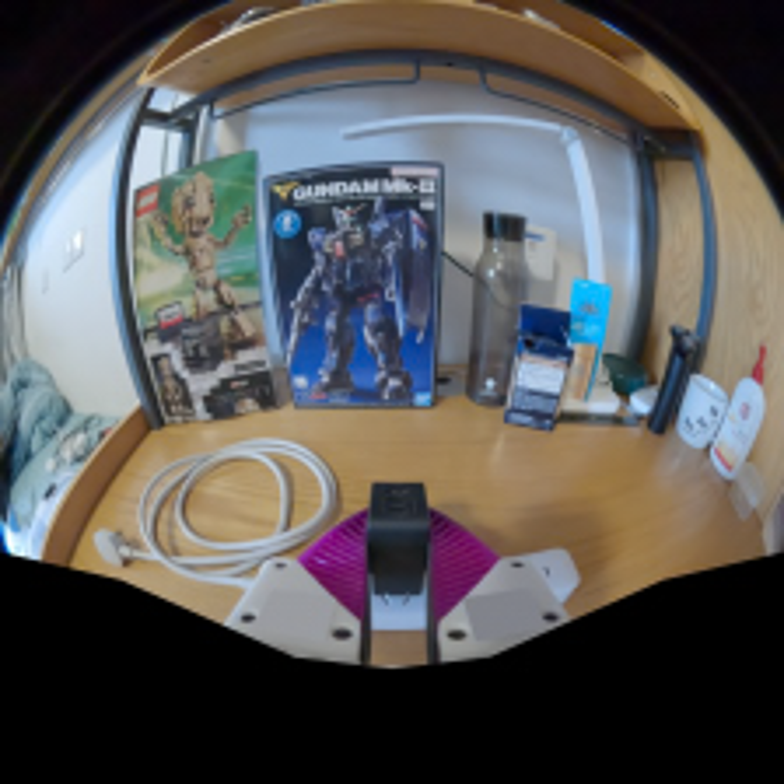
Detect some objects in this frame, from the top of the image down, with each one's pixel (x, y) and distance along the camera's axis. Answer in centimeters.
1. Gundam model kit box: [355, 250], 29.9 cm
2. gray water bottle: [498, 281], 33.3 cm
3. light blue package: [589, 299], 30.8 cm
4. Gundam model kit box: [201, 330], 33.5 cm
5. dark blue small box: [544, 362], 31.4 cm
6. white desk lamp: [600, 400], 37.2 cm
7. white coiled cable: [236, 561], 19.3 cm

